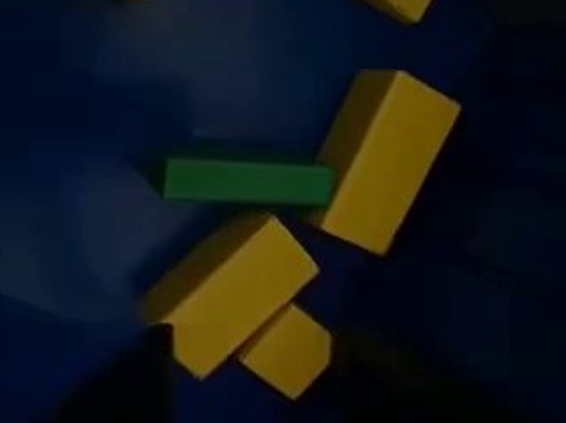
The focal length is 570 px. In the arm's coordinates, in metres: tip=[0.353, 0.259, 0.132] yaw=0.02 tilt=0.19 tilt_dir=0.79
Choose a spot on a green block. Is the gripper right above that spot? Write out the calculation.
Green block: at (201, 180)
Spot straight below the gripper: (193, 241)
Error right in the image: about 0.000 m
Error up in the image: about 0.025 m
Image right, in the arm's axes = (cos(yaw), sin(yaw)) = (cos(0.02), sin(0.02)) = (1.000, 0.020)
Image up, in the arm's axes = (-sin(yaw), cos(yaw)) = (-0.020, 1.000)
Move = error right * image right + error up * image up = 0.000 * (1.000, 0.020) + 0.025 * (-0.020, 1.000) = (-0.001, 0.025) m
Target = tip + move = (0.353, 0.259) + (-0.001, 0.025) = (0.352, 0.284) m
Distance to move = sqrt((-0.001)^2 + 0.025^2) = 0.025 m
Lined up (within 0.02 m)? 0.025 >= 0.02, so no
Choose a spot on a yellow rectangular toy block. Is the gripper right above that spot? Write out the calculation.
Yellow rectangular toy block: at (288, 351)
Spot straight below the gripper: (193, 241)
Error right in the image: about 0.033 m
Error up in the image: about -0.040 m
Image right, in the arm's axes = (cos(yaw), sin(yaw)) = (cos(0.02), sin(0.02)) = (1.000, 0.020)
Image up, in the arm's axes = (-sin(yaw), cos(yaw)) = (-0.020, 1.000)
Move = error right * image right + error up * image up = 0.033 * (1.000, 0.020) + (-0.040) * (-0.020, 1.000) = (0.034, -0.039) m
Target = tip + move = (0.353, 0.259) + (0.034, -0.039) = (0.387, 0.220) m
Distance to move = sqrt(0.034^2 + (-0.039)^2) = 0.052 m
Lined up (within 0.02 m)? 0.052 >= 0.02, so no
